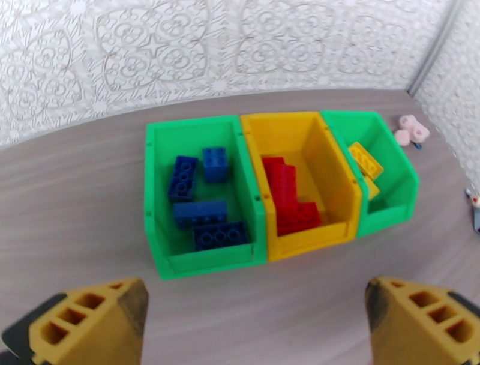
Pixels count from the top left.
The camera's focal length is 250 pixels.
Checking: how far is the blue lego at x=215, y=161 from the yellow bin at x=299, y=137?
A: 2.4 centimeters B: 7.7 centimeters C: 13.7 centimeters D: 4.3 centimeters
C
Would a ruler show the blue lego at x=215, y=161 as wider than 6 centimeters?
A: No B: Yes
A
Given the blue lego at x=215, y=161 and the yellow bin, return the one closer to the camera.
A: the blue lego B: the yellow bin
A
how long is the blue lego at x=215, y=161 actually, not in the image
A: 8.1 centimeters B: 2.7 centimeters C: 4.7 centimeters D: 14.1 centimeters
C
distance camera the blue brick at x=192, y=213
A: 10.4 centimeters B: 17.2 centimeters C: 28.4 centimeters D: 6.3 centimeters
C
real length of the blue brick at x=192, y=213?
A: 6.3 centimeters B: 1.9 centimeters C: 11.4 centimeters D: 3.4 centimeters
A
